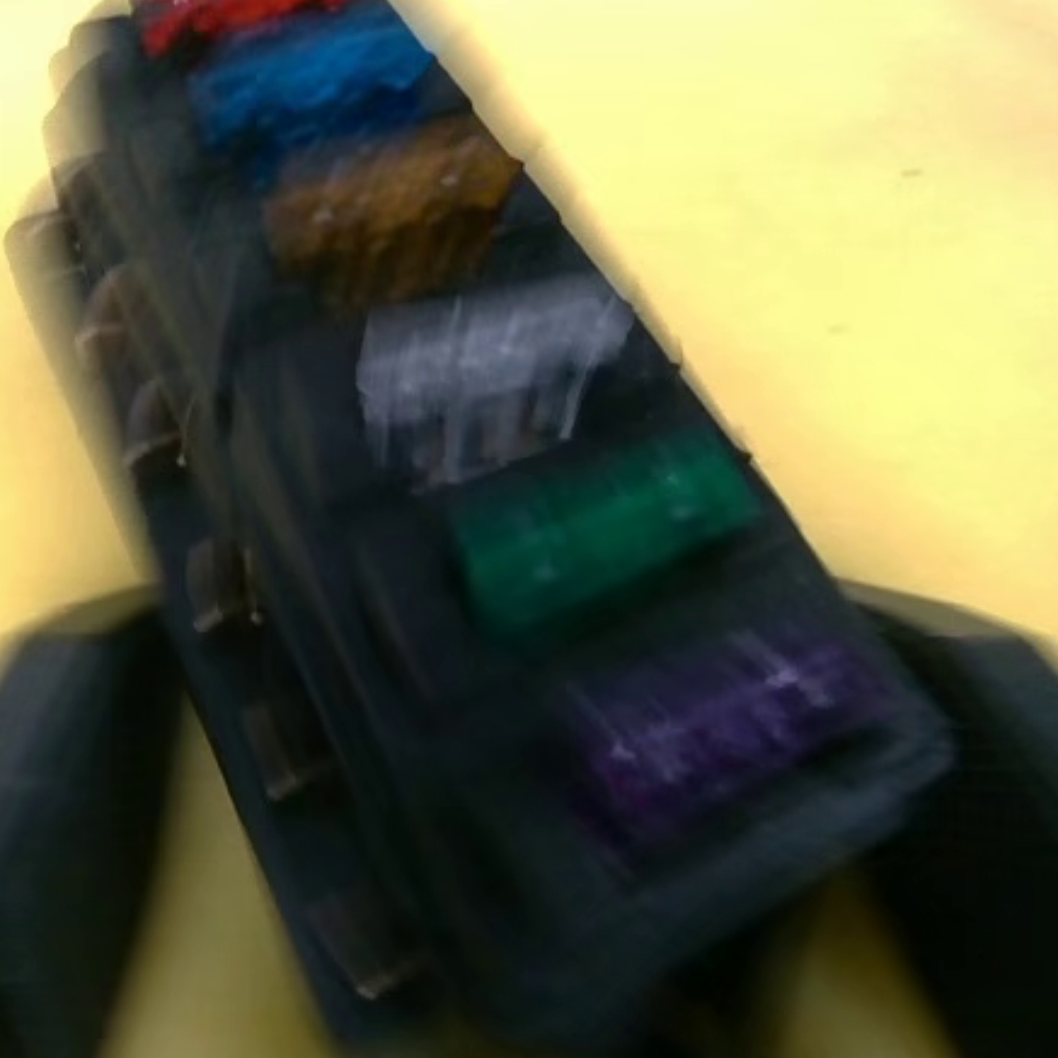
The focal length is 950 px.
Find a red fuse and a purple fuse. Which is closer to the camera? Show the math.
Red fuse: at (182, 13), depth ≈ 10.5 cm
Purple fuse: at (679, 734), depth ≈ 6.6 cm
Comparison: 6.6 < 10.5
Answer: purple fuse
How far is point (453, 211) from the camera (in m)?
0.086
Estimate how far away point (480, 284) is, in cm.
8.5
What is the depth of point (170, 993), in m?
0.077
